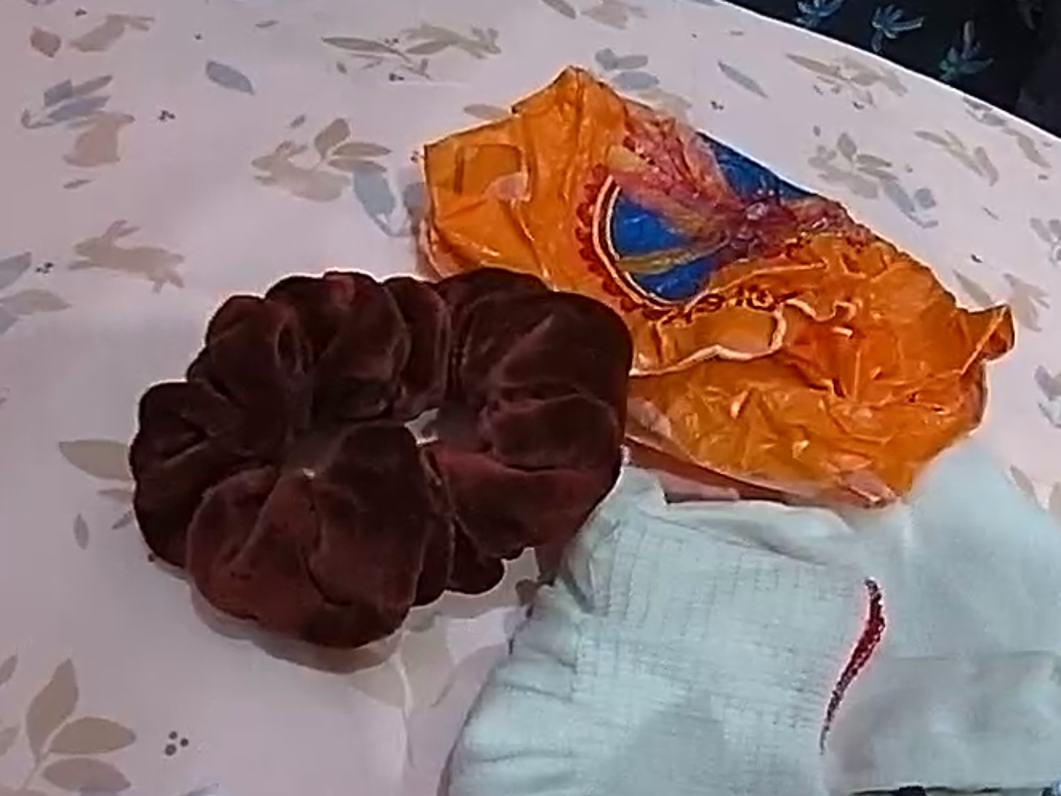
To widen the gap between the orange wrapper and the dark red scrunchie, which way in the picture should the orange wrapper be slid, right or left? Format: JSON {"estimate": "right"}
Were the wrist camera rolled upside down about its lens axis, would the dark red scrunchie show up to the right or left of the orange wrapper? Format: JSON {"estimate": "right"}
